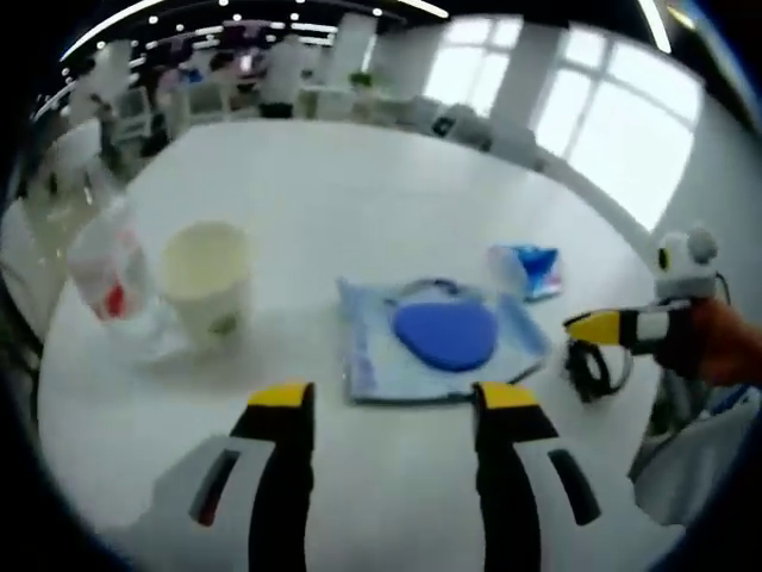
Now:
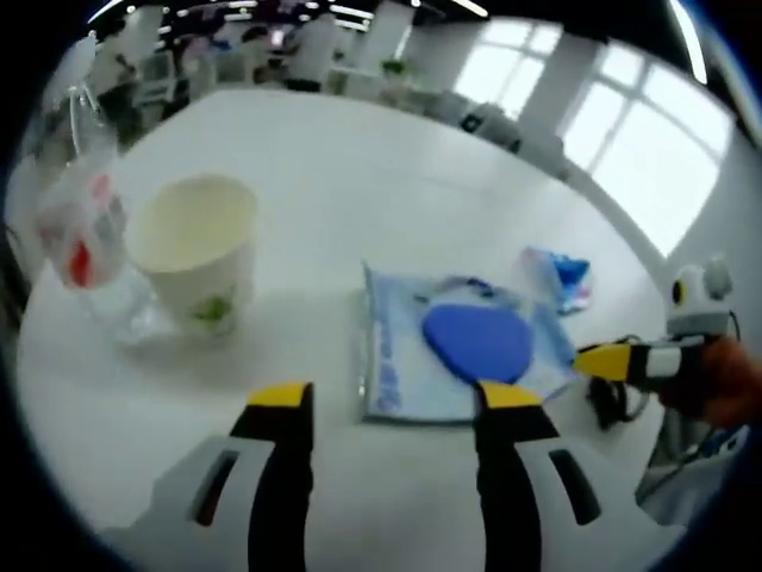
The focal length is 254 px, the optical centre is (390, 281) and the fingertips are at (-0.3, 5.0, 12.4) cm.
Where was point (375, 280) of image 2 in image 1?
[349, 291]
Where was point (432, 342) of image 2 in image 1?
[403, 337]
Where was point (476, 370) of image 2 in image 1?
[444, 356]
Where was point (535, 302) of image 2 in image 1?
[500, 293]
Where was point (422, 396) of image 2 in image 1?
[396, 380]
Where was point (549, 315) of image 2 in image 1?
[515, 304]
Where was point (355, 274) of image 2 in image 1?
[332, 288]
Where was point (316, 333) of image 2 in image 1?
[305, 337]
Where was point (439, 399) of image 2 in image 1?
[412, 382]
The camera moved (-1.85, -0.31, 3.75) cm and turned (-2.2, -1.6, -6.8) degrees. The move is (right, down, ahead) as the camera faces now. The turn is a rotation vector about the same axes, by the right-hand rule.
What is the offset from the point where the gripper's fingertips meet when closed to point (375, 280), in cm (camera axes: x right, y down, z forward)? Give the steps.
Match in image 1: (349, 291)
Lens distortion: small
With the camera's turn undone = (349, 291) rotated by (2.2, 1.6, 6.8) degrees = (356, 277)
Parallax in x = 356 - 375 = -19 px
Pixels from centre = 356 - 390 = -34 px
Depth = (focal length * move right - pixels from centre * move ahead) / parallax = (254 * (-1.85) - (-34) * 3.75) / (-19) = (-469.9 - (-127.5)) / (-19) = -342.4 / (-19) = 18.0 cm
Right of the camera = (x - centre x) * depth / focal length = (375 - 390) * 18.0 / 254 = -1.1 cm
Down from the camera = (y - centre y) * depth / focal length = (280 - 281) * 18.0 / 254 = -0.1 cm
Offset = (right, down, depth) - fingertips = (-1.1, -0.1, 18.0) - (-0.3, 5.0, 12.4) = (-0.8, -5.1, 5.6) cm
If I closed now, would that point be between the fingertips? no
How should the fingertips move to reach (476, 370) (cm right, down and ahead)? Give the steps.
Match in image 1: (444, 356)
Lens distortion: too large to triangulate
Depth ≈ 16.2 cm
Right of the camera ≈ 6.0 cm
Down from the camera ≈ 6.2 cm
Offset = (right, down, depth) - fingertips = (6.0, 6.2, 16.2) - (-0.3, 5.0, 12.4) = (6.3, 1.2, 3.8) cm
If I closed now, would that point be between the fingertips? no
